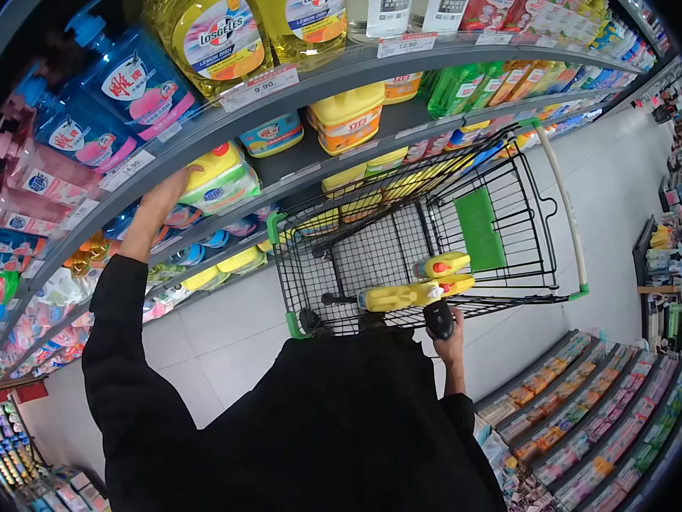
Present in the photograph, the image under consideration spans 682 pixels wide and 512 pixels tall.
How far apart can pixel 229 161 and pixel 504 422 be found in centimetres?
173.1

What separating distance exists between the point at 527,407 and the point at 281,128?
180.4cm

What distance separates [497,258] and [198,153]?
84.9 cm

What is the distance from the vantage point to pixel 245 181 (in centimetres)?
50.0

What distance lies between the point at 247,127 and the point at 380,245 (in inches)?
30.42

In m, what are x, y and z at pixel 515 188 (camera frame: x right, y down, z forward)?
(0.514, -0.194, 0.630)

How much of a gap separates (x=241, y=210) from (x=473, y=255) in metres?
0.750

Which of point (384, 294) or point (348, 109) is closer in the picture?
point (348, 109)

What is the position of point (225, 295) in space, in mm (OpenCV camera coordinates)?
(-632, 221, 1338)

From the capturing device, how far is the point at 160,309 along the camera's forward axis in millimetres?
1200

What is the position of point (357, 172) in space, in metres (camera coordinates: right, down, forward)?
(0.054, -0.265, 0.807)

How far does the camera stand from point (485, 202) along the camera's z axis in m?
0.748

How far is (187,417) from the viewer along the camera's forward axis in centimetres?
25.3

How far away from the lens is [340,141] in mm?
540

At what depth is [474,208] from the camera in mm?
782

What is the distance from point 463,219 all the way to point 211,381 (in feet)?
5.350

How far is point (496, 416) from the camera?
3.689 ft

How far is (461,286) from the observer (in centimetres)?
81.3

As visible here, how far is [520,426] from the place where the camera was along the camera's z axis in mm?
953
